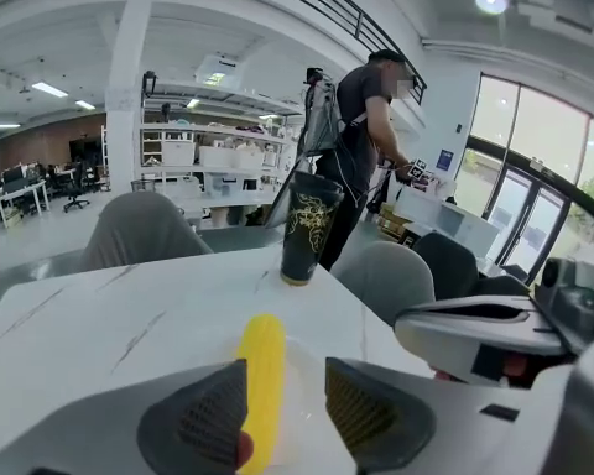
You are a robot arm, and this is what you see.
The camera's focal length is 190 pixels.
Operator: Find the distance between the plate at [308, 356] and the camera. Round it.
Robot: The camera is 21 cm from the plate at [308, 356].
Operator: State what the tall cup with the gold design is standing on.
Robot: The tall cup is standing on the table.
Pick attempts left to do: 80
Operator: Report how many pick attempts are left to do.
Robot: There are 80 pick attempts left to do.
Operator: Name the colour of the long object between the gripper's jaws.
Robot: Yellow.
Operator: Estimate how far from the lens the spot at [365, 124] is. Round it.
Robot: Close to 78 cm.
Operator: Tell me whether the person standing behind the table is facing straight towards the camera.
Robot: No, the person is turned to the side.
